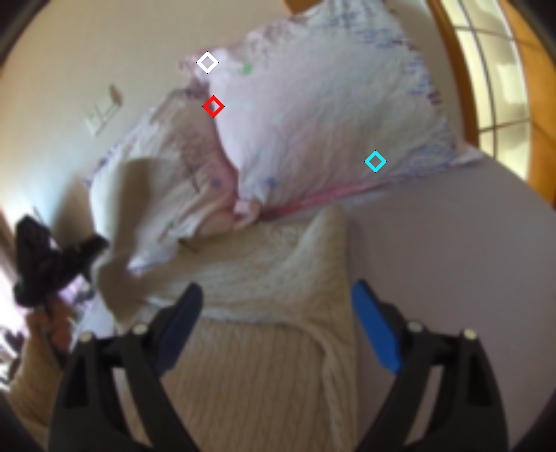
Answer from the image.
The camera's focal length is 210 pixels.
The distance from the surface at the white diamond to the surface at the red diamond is 11.0 cm.
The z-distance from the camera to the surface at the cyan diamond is 29.6 cm.
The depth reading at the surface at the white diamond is 32.2 cm.
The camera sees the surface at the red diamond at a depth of 35.0 cm.
